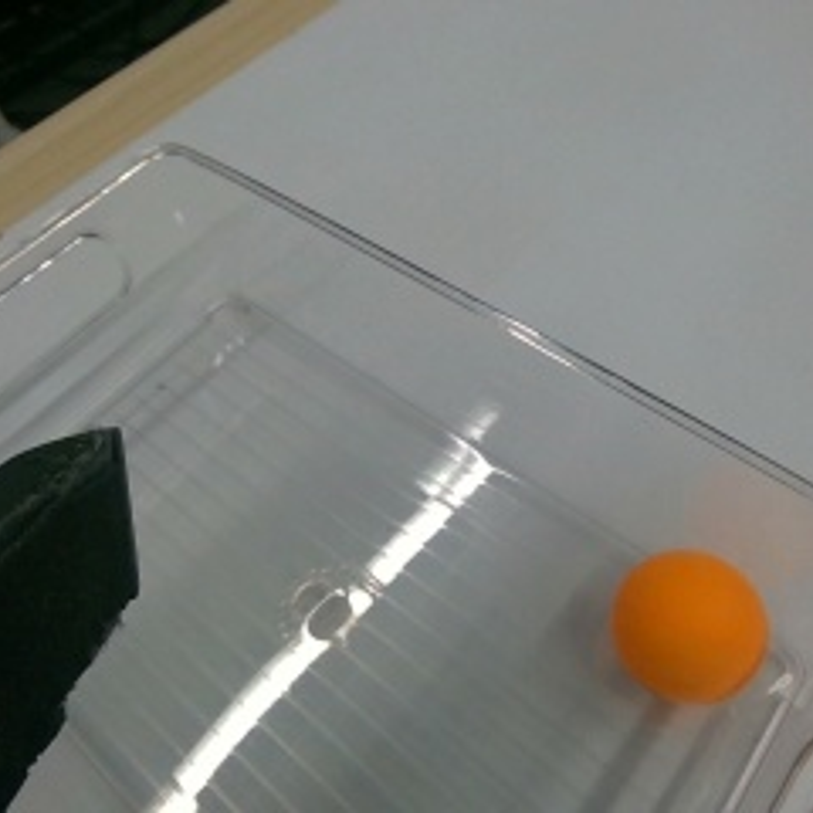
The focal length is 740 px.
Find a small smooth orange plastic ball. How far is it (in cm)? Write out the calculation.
Position in the image: (689, 614)
Opposite edges: (614, 626), (767, 626)
Apparent size = 767 - 614 = 153 px
Real size ~ 3.9 cm
Depth = focal length * real size / apparent size = 740 * 3.9 / 153 = 18.9 cm
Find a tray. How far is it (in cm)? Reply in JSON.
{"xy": [414, 482], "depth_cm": 26.0}
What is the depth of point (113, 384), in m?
0.298
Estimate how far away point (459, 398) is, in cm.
27.9
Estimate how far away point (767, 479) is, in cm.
25.0
